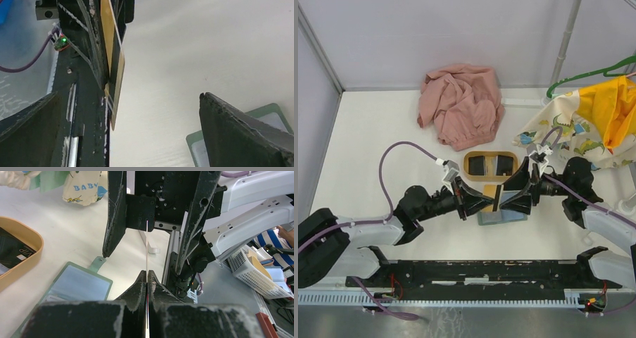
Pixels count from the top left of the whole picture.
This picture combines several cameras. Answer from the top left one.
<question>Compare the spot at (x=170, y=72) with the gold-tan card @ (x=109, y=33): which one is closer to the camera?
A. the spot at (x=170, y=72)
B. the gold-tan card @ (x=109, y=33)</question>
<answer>B</answer>
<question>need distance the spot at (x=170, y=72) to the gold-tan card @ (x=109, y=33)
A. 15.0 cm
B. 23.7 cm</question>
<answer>B</answer>
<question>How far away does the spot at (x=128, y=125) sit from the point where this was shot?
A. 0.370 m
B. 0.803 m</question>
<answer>A</answer>
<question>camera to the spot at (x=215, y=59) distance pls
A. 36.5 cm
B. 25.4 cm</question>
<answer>A</answer>
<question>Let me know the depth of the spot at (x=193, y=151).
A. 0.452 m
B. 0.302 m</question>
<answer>B</answer>
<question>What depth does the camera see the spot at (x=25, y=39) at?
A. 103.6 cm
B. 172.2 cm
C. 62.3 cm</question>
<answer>C</answer>
